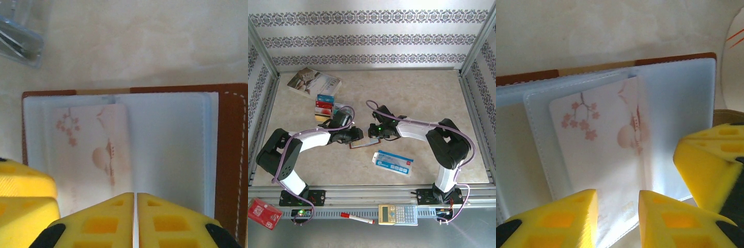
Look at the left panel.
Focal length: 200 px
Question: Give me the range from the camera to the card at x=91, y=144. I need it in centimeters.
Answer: Looks like 12.0cm.

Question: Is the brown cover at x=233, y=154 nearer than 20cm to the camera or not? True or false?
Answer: True.

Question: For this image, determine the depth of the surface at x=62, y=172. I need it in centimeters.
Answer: Estimated at 13.5cm.

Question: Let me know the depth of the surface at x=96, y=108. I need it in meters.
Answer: That's 0.116m.

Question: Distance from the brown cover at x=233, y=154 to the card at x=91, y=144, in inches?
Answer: They're about 3.0in apart.

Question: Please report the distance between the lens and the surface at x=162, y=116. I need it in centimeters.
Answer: Estimated at 9.8cm.

